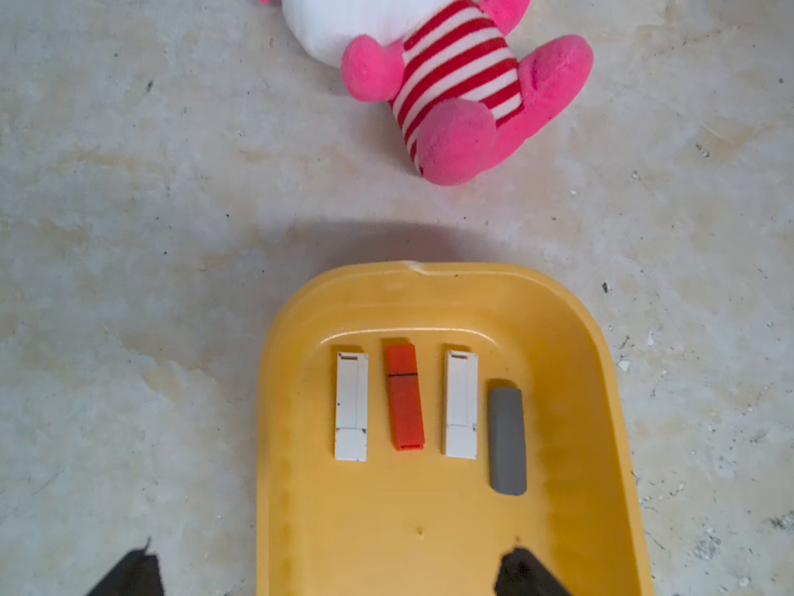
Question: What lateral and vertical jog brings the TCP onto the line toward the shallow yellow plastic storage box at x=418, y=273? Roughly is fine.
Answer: Right: 37 mm, up: 0 mm.

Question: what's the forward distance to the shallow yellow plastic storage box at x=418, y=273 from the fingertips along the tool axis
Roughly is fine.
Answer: 142 mm.

